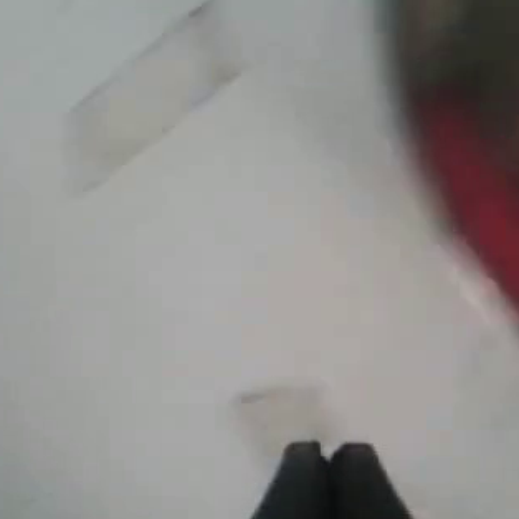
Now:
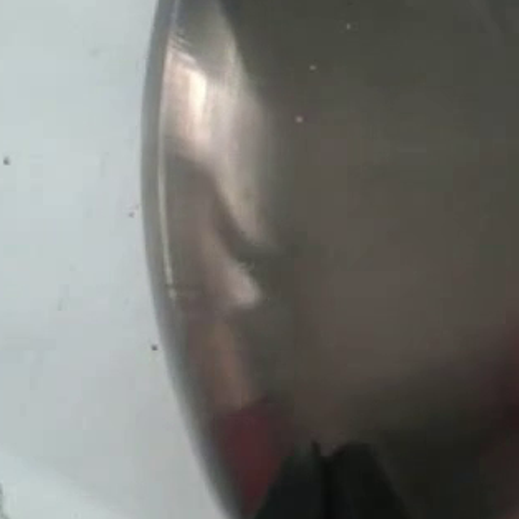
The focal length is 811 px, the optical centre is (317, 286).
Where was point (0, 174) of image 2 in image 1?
out of view
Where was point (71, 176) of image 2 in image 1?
out of view
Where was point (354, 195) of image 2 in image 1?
out of view
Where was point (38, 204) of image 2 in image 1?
out of view
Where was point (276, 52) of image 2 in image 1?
out of view
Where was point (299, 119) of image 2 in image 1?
out of view
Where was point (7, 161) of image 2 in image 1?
out of view
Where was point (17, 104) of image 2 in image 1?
out of view
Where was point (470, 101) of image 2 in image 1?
out of view
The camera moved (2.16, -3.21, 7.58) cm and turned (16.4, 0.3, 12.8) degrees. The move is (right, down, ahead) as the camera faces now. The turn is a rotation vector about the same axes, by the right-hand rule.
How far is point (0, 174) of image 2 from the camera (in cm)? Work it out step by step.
Match in image 1: out of view, so can't triangulate
Depth by eye ≈ 15.8 cm
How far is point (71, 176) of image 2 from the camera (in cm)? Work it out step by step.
Match in image 1: out of view, so can't triangulate
Depth by eye ≈ 15.5 cm
